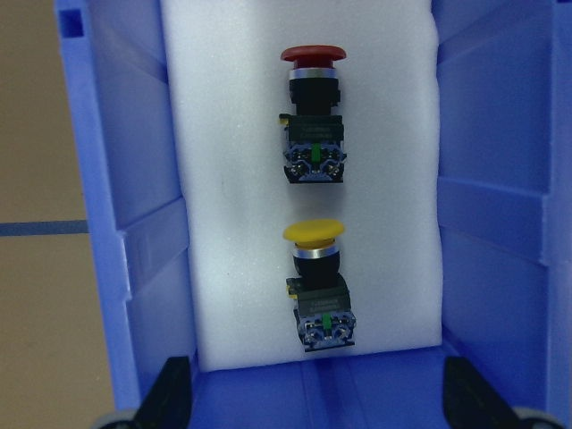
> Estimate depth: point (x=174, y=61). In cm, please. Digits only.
25.9
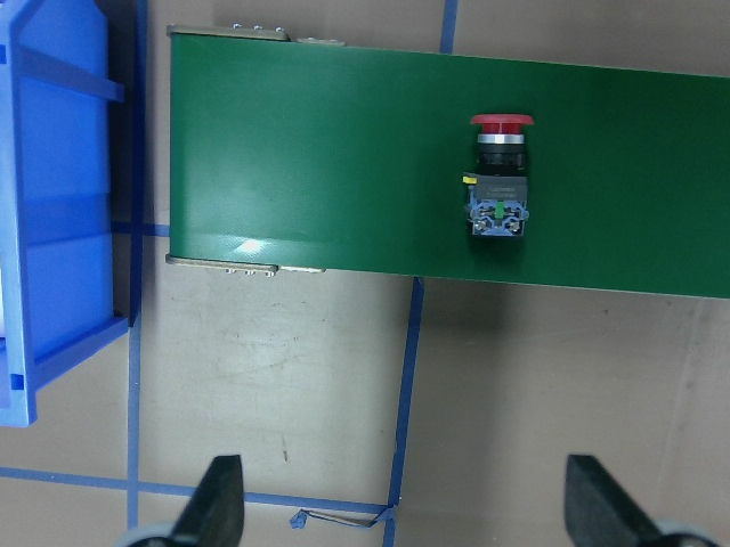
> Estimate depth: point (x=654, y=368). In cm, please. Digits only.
45.7
